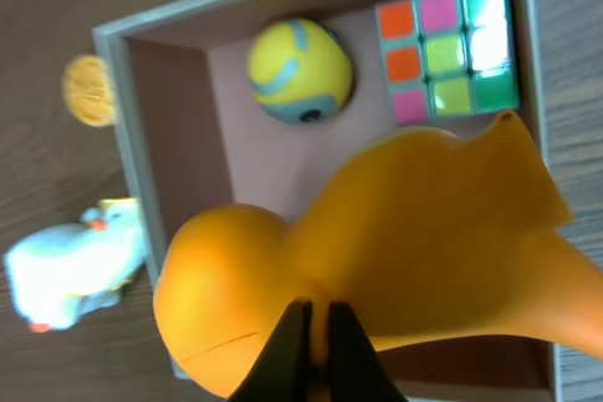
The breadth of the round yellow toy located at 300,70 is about 5.7 cm.
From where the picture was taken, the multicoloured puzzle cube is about 17.8 cm away.
